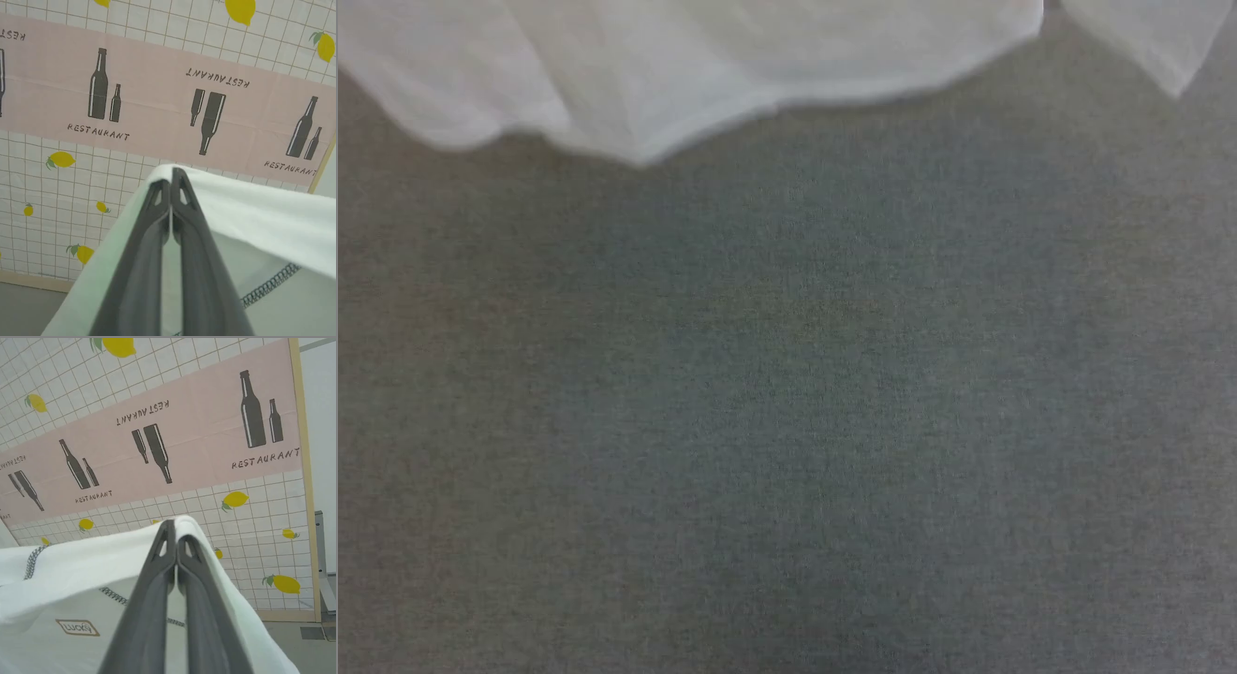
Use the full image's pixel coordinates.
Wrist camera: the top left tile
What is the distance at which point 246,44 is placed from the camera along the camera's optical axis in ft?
1.933

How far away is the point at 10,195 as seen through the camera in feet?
2.353

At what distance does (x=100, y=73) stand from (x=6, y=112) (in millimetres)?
290

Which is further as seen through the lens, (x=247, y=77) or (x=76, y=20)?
(x=247, y=77)

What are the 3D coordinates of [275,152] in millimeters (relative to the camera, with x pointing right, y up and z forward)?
(327, 49, 704)

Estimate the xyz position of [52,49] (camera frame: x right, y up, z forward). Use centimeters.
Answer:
(-29.9, 30.7, 56.7)

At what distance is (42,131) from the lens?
64.5 centimetres

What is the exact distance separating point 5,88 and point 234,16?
0.632 metres

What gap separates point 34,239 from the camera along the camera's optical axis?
2.582 feet

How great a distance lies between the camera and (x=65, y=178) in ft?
2.308

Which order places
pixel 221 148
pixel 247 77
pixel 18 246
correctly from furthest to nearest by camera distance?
1. pixel 18 246
2. pixel 221 148
3. pixel 247 77

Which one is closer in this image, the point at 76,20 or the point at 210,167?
the point at 76,20

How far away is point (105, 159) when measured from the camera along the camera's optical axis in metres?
0.687

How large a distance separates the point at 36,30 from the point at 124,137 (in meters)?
0.349

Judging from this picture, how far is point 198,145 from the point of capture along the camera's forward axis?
686 millimetres

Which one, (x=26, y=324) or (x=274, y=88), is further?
(x=26, y=324)

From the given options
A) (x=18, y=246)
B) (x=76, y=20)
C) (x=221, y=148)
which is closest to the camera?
(x=76, y=20)

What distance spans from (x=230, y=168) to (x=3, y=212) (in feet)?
2.473

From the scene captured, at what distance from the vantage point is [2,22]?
0.535 meters

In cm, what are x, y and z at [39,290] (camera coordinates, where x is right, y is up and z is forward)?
(-49.9, -47.8, 87.8)

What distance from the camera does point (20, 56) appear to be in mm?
568

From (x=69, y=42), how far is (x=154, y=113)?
284mm

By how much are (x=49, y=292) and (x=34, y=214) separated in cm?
35.5
